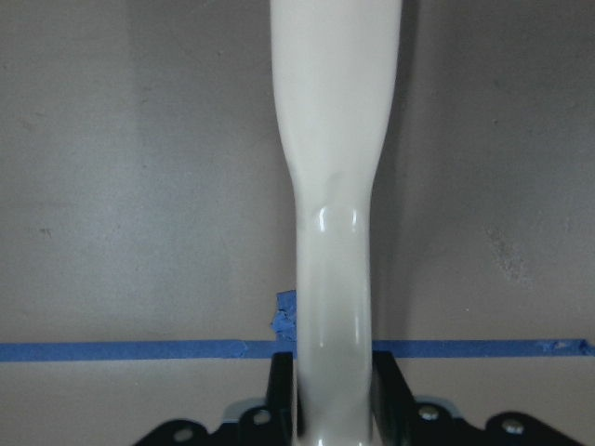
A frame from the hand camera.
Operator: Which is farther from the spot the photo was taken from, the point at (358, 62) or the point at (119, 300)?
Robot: the point at (119, 300)
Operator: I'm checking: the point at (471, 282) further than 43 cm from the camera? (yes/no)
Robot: no
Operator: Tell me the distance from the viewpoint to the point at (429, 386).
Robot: about 22.3 cm
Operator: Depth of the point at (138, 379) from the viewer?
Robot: about 20.9 cm
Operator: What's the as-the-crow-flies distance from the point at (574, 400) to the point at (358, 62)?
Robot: about 21.9 cm
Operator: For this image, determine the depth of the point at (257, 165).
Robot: about 18.5 cm
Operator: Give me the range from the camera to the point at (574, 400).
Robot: about 23.2 cm
